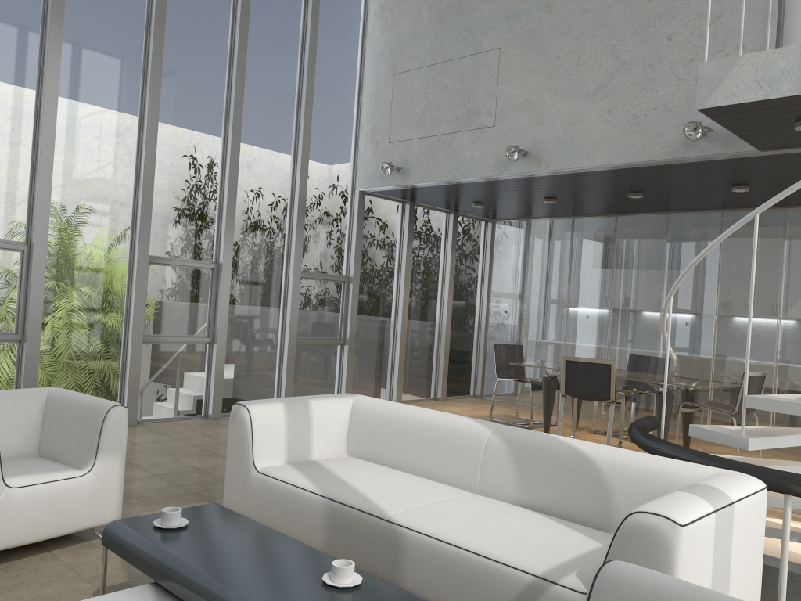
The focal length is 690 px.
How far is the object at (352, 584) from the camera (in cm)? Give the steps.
Endpoints: (321, 579), (362, 580)
Physical size ≈ 13.3 cm
Apparent size = sqrt((362 - 321)^2 + (580 - 579)^2) = 41 px
Distance from the camera = focal length * physical size / apparent size = 690 * 13.3 / 41 = 223.8 cm
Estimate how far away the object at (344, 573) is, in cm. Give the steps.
Endpoints: (342, 558), (342, 585)
Physical size ≈ 8.7 cm
Apparent size = 585 - 558 = 27 px
Distance from the camera = focal length * physical size / apparent size = 690 * 8.7 / 27 = 222.3 cm
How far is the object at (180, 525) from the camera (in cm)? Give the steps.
Endpoints: (153, 523), (188, 523)
Physical size ≈ 14.1 cm
Apparent size = 188 - 153 = 35 px
Distance from the camera = focal length * physical size / apparent size = 690 * 14.1 / 35 = 278.0 cm
